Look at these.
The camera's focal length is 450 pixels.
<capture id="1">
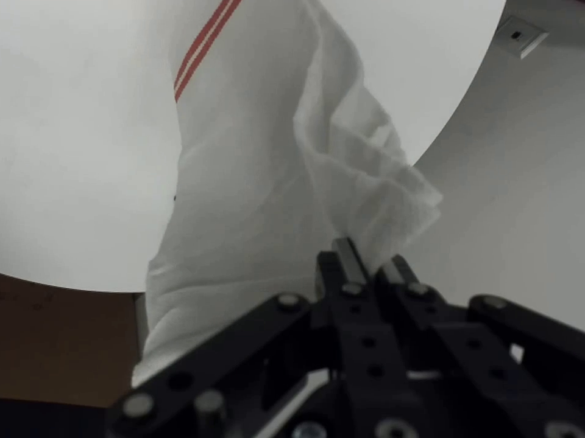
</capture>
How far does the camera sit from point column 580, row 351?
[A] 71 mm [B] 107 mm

[B]

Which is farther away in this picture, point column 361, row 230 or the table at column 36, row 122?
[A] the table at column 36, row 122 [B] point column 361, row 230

[A]

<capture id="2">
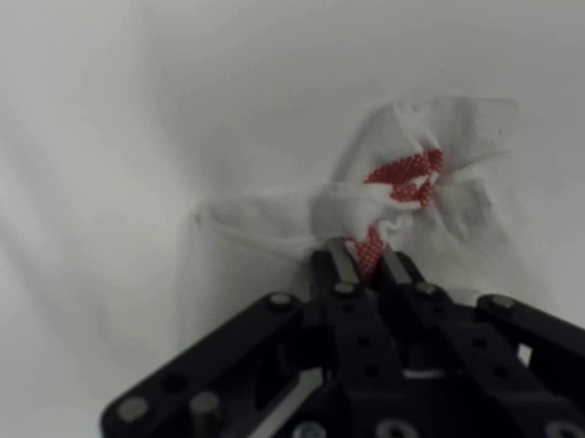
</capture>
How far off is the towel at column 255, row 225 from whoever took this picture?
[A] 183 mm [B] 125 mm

[A]

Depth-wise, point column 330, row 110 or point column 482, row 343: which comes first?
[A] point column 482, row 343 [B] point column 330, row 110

[A]

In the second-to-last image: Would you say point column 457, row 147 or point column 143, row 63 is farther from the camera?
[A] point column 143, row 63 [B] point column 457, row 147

[B]

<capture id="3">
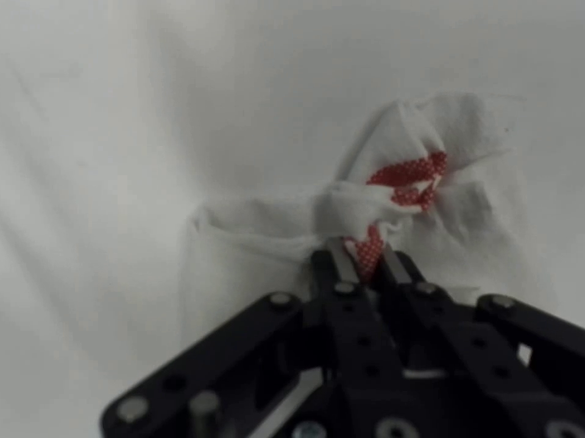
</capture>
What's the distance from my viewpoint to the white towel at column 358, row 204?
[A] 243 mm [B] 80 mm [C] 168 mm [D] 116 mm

[C]

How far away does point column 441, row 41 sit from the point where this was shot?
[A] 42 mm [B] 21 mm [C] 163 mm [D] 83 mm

[C]

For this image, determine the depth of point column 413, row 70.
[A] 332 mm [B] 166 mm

[B]

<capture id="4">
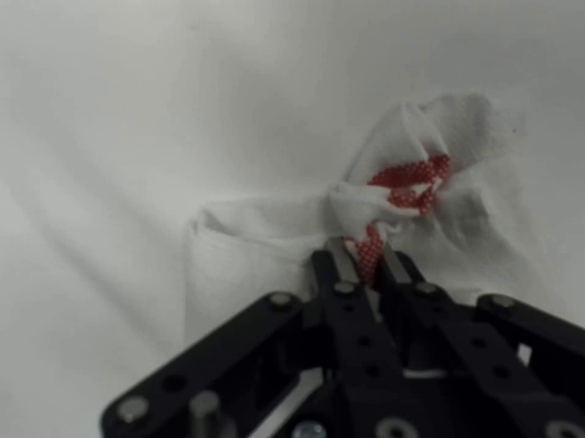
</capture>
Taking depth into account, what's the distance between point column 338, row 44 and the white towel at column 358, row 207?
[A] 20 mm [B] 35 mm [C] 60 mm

[C]

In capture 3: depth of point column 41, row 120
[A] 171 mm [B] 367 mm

[A]

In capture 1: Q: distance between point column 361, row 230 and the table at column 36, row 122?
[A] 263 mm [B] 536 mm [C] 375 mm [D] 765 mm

[B]

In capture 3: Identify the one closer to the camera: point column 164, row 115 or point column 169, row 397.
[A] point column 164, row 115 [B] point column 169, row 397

[B]

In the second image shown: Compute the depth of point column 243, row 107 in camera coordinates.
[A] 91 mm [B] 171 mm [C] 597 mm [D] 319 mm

[B]

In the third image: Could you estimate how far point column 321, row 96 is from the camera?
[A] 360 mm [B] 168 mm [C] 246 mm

[B]

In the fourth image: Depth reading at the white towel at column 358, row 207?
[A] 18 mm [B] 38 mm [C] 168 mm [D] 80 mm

[C]

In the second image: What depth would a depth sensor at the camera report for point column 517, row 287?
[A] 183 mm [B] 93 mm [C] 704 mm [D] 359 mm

[A]

